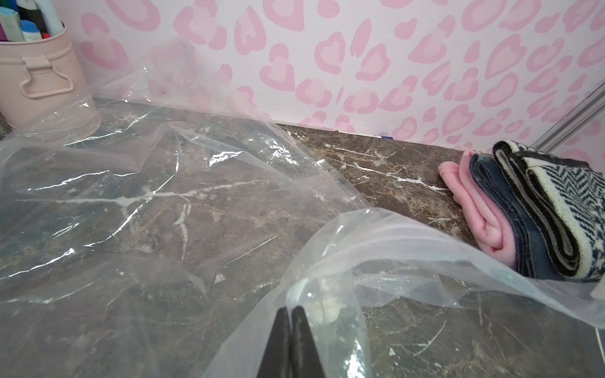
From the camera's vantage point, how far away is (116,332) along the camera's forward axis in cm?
18.4

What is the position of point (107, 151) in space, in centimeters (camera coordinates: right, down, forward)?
(-25.9, -4.7, 29.3)

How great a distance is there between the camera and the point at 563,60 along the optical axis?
0.49m

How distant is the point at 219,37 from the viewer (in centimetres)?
36.1

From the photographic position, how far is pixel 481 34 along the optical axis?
0.43m

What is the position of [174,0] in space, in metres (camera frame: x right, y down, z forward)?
(-0.183, -0.252, 0.320)

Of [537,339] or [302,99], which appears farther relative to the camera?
[302,99]

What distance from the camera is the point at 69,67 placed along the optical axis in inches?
9.99

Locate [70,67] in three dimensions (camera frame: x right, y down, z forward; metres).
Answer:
(-0.270, -0.132, 0.254)

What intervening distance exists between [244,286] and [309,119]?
35.0cm

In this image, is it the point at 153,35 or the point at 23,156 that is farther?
the point at 153,35

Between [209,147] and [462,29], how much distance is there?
475 mm

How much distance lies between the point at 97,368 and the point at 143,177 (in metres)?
0.19

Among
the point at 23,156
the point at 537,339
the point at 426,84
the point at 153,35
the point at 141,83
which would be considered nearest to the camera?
the point at 23,156

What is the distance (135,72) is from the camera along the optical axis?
368 millimetres

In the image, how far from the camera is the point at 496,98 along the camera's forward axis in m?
0.53

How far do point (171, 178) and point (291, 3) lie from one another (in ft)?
0.98

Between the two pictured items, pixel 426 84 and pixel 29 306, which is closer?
pixel 29 306

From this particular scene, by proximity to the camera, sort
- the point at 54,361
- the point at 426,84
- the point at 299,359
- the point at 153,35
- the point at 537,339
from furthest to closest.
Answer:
1. the point at 426,84
2. the point at 153,35
3. the point at 537,339
4. the point at 54,361
5. the point at 299,359

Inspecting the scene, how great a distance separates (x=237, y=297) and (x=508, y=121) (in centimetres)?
71.5

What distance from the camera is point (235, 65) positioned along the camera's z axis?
0.39m

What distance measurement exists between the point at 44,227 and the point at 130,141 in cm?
14.0

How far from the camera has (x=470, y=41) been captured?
0.43 metres
